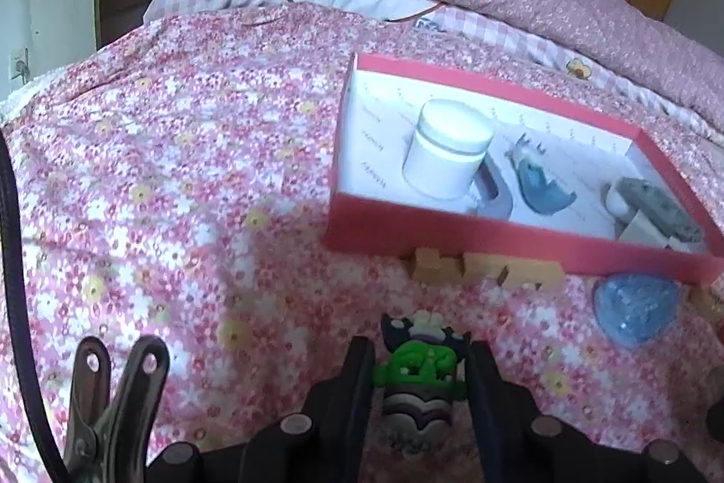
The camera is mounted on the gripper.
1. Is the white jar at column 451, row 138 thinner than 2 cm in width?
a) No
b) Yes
a) No
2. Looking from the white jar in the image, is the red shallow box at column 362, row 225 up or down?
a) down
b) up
a) down
